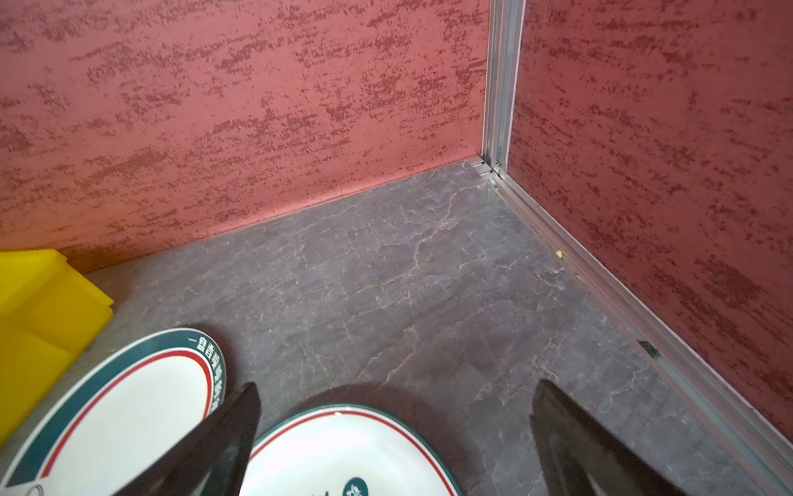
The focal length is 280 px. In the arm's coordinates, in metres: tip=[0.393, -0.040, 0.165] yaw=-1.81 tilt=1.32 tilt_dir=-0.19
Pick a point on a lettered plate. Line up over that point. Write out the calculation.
Lettered plate: pixel (343, 450)
Spot straight below the gripper: (429, 485)
Offset right in the image ≈ -0.064 m
Offset up in the image ≈ 0.023 m
Image right, in the arm's axes = (cos(yaw), sin(yaw)) = (cos(-1.81), sin(-1.81)) = (-0.237, -0.972)
Image up, in the arm's axes = (-sin(yaw), cos(yaw)) = (0.972, -0.237)
Move = offset right · image right + offset up · image up = -0.064 · (-0.237, -0.972) + 0.023 · (0.972, -0.237) = (0.038, 0.057) m
Target = tip + move = (0.393, -0.040) + (0.038, 0.057) = (0.431, 0.017) m
Distance to move = √(0.038² + 0.057²) = 0.069 m
Lined up already (within 0.02 m)? 0.069 ≥ 0.02, so no
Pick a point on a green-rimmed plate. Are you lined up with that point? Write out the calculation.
Green-rimmed plate: pixel (147, 395)
Spot straight below the gripper: (429, 485)
Offset right in the image ≈ -0.270 m
Offset up in the image ≈ 0.075 m
Image right, in the arm's axes = (cos(yaw), sin(yaw)) = (cos(-1.81), sin(-1.81)) = (-0.237, -0.972)
Image up, in the arm's axes = (-sin(yaw), cos(yaw)) = (0.972, -0.237)
Move = offset right · image right + offset up · image up = -0.270 · (-0.237, -0.972) + 0.075 · (0.972, -0.237) = (0.137, 0.245) m
Target = tip + move = (0.393, -0.040) + (0.137, 0.245) = (0.530, 0.205) m
Distance to move = √(0.137² + 0.245²) = 0.281 m
Lined up (within 0.02 m)? 0.281 ≥ 0.02, so no
